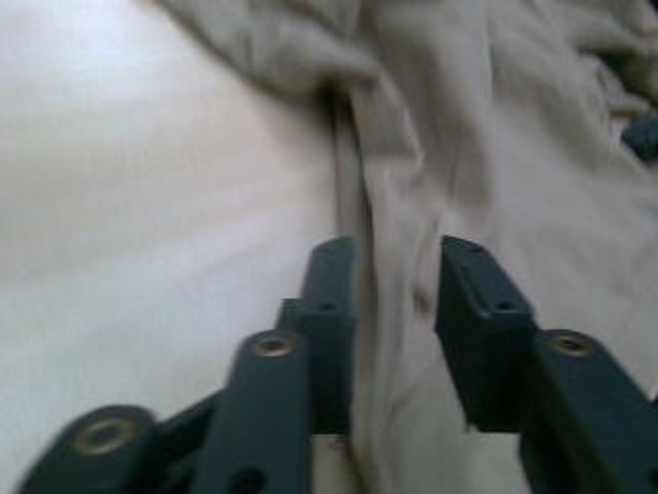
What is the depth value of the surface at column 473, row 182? Around 193 millimetres
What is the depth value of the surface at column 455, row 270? Around 89 millimetres
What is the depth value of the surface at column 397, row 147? Around 184 millimetres
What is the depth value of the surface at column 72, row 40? Around 163 millimetres
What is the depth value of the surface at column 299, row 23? Around 191 millimetres
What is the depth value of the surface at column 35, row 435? Around 98 millimetres
